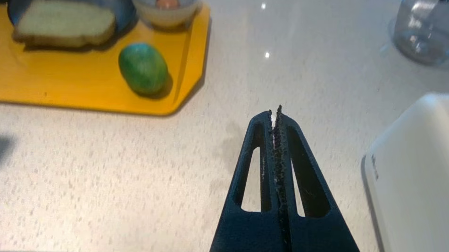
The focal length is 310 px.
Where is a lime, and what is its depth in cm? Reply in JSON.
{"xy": [144, 69], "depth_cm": 40.3}
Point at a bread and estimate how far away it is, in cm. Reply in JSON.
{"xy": [60, 23], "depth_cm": 46.0}
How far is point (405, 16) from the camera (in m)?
0.539
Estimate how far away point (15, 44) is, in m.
0.471
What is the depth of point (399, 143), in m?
0.325
